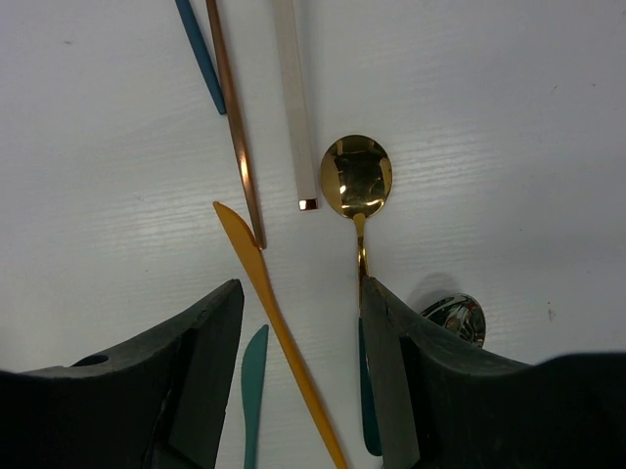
(1) Say the depth of pixel (413,359).
Solution: Looks like 0.075 metres.
(2) Say the depth of pixel (32,149).
Solution: Looks like 0.245 metres.
(3) Say the depth of pixel (100,224).
Solution: Looks like 0.244 metres.
(4) Say the depth of pixel (152,191).
Solution: Looks like 0.238 metres.
(5) Say the depth of pixel (168,177).
Solution: Looks like 0.236 metres.
(6) Say the depth of pixel (143,319).
Solution: Looks like 0.245 metres.
(7) Using depth, how far is pixel (168,177) from pixel (413,359)?
Solution: About 0.204 metres apart.
(8) Estimate how far pixel (32,149) lies from pixel (152,191) in the physical scene.
Solution: I'd say 0.085 metres.
